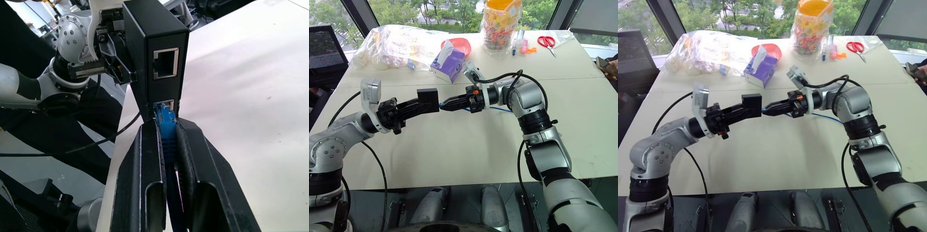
For point column 9, row 73 versus point column 76, row 94, the deeper object is point column 76, row 94.
The real-world distance between point column 168, row 74 and point column 170, row 162 is approximately 40 mm.
The range from the camera to point column 170, row 162 is 84 mm.
